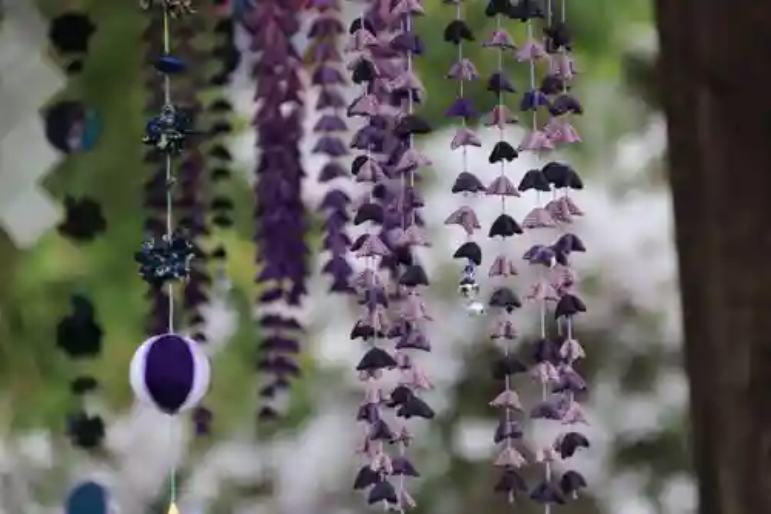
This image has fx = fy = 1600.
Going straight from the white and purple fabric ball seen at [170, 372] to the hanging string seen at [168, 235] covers 8.7 cm.
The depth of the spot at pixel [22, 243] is 114.4 cm.
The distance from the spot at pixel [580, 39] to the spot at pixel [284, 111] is 20.8 cm.
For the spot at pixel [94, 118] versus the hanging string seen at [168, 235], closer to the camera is the hanging string seen at [168, 235].
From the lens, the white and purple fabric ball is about 95.4 cm away.
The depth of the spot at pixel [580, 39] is 109.3 cm.
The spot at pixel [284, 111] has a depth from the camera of 109.3 cm.
